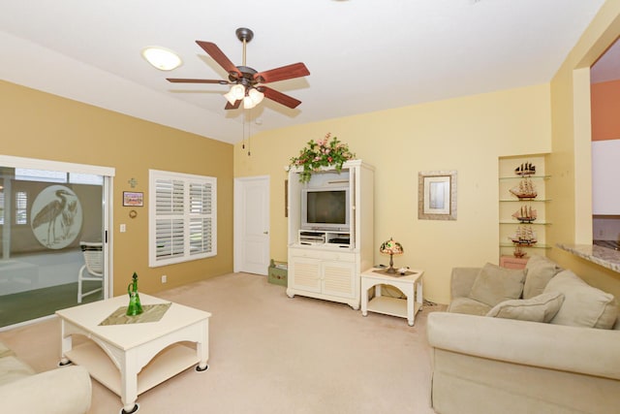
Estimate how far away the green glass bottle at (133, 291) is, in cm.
240.2
